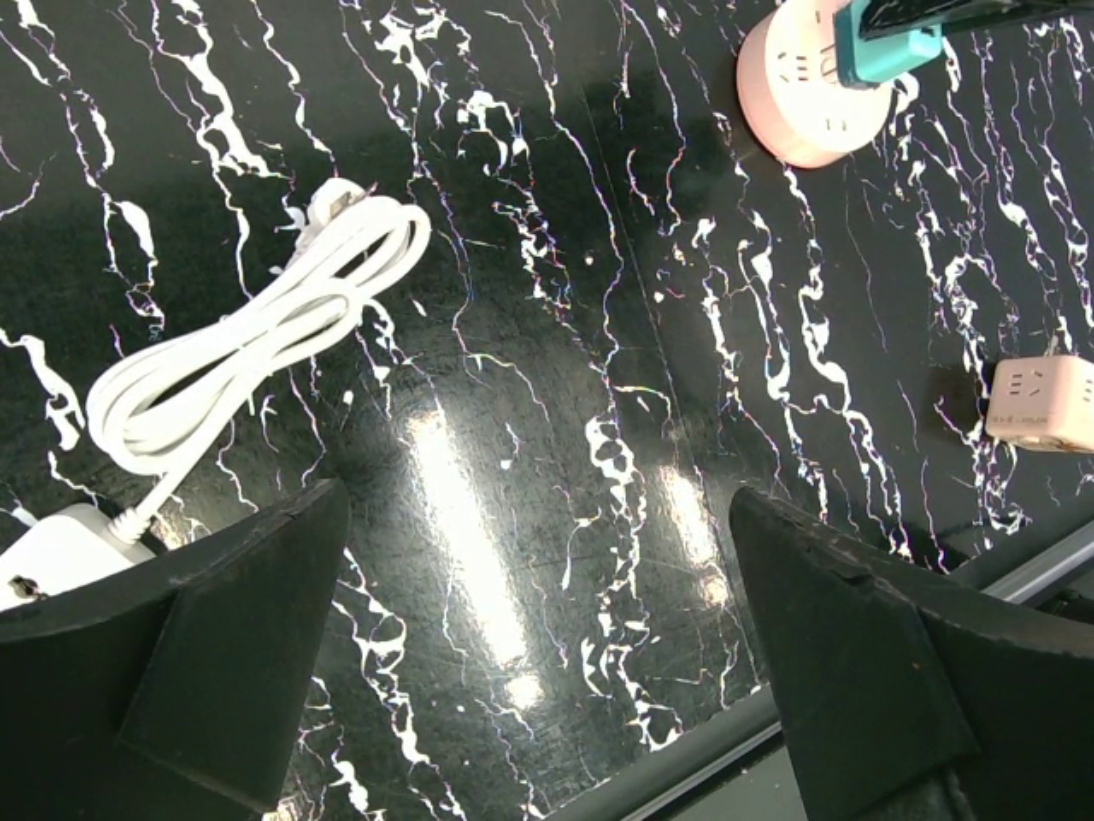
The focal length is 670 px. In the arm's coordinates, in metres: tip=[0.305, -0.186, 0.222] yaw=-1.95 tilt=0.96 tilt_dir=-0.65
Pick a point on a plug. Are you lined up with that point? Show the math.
Plug: pixel (70, 551)
Going straight down, the gripper lands at: (399, 470)
Gap right in the image: about -0.136 m
Gap up in the image: about -0.032 m
Image right, in the arm's axes = (cos(yaw), sin(yaw)) = (cos(-1.95), sin(-1.95)) = (-0.370, -0.929)
Image up, in the arm's axes = (-sin(yaw), cos(yaw)) = (0.929, -0.370)
Move = gap right * image right + gap up * image up = -0.136 * (-0.370, -0.929) + (-0.032) * (0.929, -0.370) = (0.021, 0.138) m
Goal = tip + move = (0.305, -0.186) + (0.021, 0.138) = (0.326, -0.048) m
Length of the move = sqrt(0.021^2 + 0.138^2) = 0.140 m
Lined up (within 0.02 m)? 0.140 >= 0.02, so no
